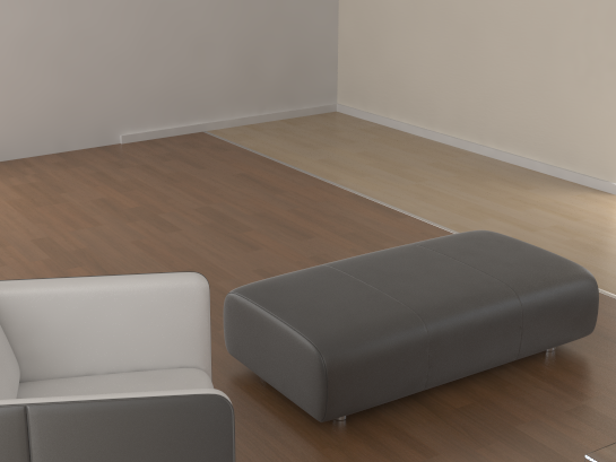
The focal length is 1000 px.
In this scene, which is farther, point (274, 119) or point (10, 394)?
point (274, 119)

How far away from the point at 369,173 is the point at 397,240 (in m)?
1.23

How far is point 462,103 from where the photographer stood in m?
6.86

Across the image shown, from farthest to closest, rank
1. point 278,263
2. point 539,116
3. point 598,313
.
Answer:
point 539,116
point 278,263
point 598,313

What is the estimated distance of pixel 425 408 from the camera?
11.7ft

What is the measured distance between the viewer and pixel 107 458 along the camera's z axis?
2253mm

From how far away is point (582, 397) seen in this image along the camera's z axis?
12.0ft

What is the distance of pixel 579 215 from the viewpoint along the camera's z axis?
5.59 m

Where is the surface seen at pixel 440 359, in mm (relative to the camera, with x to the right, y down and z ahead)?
(448, 439, 3515)

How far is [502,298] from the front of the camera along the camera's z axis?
3.67 m

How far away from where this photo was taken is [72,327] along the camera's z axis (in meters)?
2.89

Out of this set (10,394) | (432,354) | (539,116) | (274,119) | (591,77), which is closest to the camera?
(10,394)

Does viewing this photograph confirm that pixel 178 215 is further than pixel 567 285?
Yes

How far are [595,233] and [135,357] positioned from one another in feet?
10.2

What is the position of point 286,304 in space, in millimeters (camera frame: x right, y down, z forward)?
(-77, 255, 3523)

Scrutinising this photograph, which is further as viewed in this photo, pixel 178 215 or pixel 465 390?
pixel 178 215

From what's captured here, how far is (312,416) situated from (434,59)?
13.6 ft

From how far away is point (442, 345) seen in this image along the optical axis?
350 cm

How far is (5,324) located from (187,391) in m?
0.85

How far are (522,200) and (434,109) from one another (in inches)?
58.2

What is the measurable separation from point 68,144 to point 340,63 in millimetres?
2318

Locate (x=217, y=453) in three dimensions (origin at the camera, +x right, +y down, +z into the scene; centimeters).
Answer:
(-21, 51, 230)

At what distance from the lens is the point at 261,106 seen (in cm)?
763
